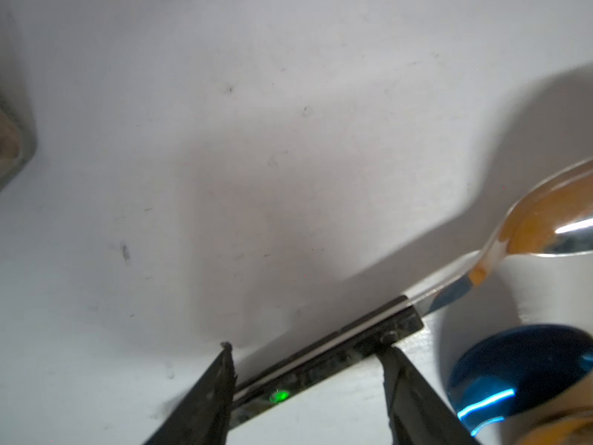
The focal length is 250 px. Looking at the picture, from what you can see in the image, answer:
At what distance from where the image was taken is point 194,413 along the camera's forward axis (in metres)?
0.066

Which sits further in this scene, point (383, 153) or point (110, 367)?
point (110, 367)

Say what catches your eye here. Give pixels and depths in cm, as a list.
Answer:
- blue spoon (522, 370): 7.9 cm
- silver spoon (587, 216): 7.7 cm

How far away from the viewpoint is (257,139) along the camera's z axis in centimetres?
8.9

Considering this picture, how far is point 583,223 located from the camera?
0.255ft

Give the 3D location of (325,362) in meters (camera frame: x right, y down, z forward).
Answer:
(0.012, 0.051, 0.097)

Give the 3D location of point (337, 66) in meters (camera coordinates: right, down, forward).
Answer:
(0.014, -0.049, 0.082)

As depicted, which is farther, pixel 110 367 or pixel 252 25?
pixel 110 367

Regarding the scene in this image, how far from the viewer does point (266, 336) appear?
104 millimetres

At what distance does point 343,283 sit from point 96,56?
0.387 feet

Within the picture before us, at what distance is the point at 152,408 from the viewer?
0.114 m

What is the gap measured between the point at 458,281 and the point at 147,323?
12.5 cm

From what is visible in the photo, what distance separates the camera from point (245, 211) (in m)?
0.095

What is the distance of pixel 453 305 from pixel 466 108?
66mm

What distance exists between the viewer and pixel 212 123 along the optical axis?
9.0 cm

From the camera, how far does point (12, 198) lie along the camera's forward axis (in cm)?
10.3

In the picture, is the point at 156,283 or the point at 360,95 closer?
the point at 360,95
